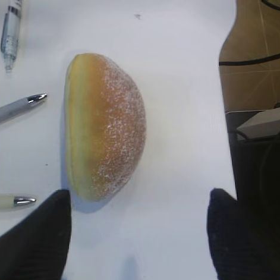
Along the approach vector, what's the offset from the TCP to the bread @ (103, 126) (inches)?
About 3.6 in
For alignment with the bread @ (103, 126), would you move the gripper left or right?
Left
